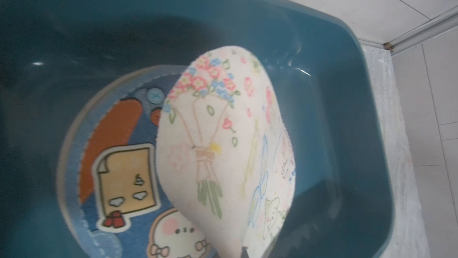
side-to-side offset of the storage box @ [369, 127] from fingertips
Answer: right by 7 inches
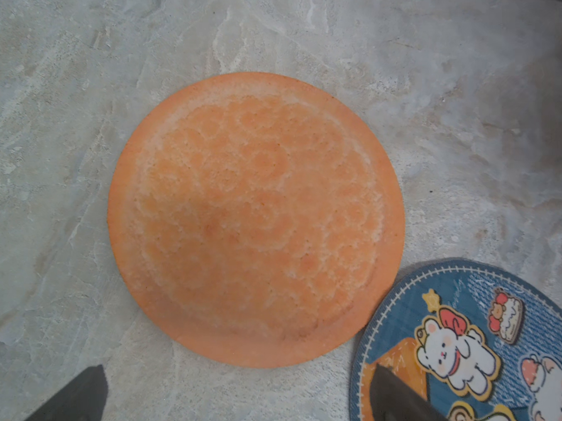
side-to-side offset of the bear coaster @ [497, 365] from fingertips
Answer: right by 7 inches
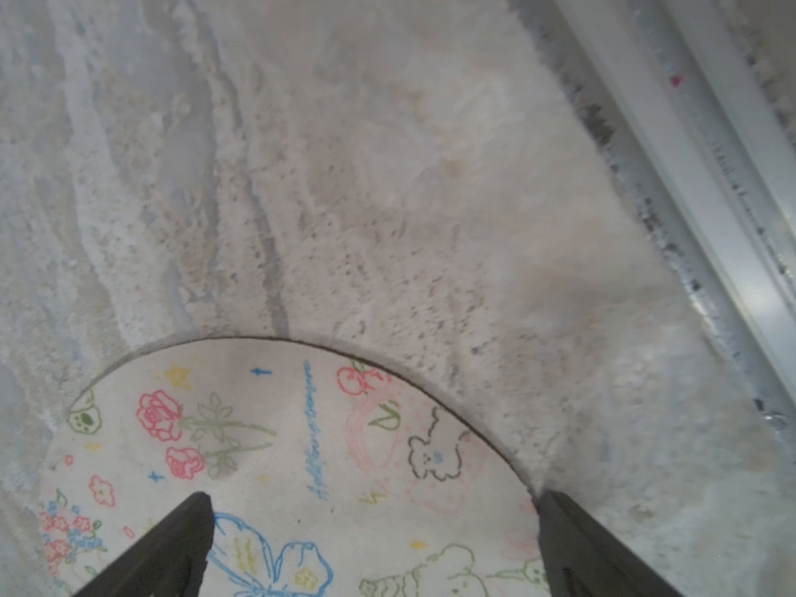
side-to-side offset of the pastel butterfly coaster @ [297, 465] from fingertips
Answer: left by 1 inch
